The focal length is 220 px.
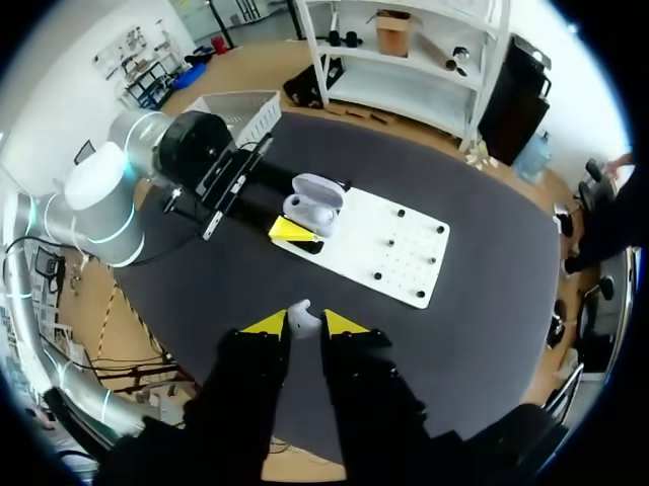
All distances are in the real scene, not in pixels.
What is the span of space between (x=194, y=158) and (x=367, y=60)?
193.2 centimetres

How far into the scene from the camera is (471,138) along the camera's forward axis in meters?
1.044

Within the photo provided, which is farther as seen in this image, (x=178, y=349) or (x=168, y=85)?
(x=168, y=85)

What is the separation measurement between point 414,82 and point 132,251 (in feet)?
6.646

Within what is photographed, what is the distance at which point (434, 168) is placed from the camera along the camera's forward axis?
1.266 ft

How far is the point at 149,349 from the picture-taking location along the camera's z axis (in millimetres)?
1156

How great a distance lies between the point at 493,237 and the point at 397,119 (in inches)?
54.84

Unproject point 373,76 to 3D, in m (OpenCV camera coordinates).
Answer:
(0.521, -1.352, 1.384)

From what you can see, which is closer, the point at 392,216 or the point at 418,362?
the point at 418,362

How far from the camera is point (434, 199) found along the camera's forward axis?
364 millimetres

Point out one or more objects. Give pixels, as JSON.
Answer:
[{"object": "small white earbud", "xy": [300, 315]}]

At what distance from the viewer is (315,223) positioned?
179mm

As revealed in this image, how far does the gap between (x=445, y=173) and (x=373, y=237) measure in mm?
224

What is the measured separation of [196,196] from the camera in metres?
0.190

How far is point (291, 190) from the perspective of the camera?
201 mm

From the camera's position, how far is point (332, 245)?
36.5 cm

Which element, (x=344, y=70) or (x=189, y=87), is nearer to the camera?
(x=344, y=70)

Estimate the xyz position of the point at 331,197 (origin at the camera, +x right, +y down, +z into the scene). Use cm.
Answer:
(1.6, -3.2, 17.8)
